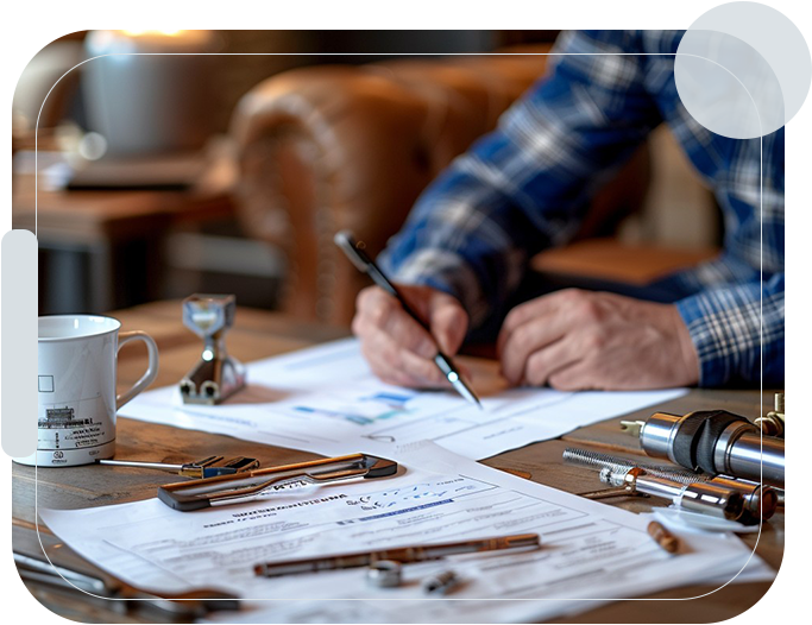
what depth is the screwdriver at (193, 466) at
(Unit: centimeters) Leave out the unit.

89.4

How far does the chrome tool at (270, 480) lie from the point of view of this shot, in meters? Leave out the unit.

0.855

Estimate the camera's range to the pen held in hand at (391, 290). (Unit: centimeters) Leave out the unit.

110.9

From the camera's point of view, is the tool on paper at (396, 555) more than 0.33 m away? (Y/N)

Y.

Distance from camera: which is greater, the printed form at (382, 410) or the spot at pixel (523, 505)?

printed form at (382, 410)

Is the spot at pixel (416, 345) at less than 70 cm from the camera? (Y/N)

N.

